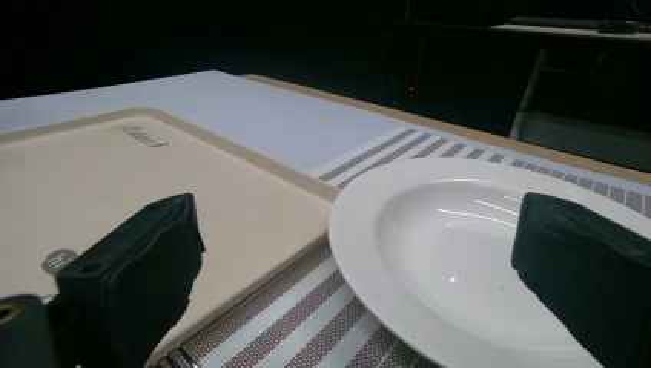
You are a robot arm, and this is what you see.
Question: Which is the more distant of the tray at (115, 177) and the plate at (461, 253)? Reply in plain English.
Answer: Between the tray at (115, 177) and the plate at (461, 253), the one lying at greater depth is the tray.

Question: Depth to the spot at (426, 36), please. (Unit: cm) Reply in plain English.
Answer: From the lens, the spot at (426, 36) is about 123.4 cm away.

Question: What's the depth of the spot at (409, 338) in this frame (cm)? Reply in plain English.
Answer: The spot at (409, 338) is at a depth of 13.8 cm.

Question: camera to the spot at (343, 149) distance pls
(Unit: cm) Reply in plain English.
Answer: The spot at (343, 149) appears at a camera distance of 39.4 cm.

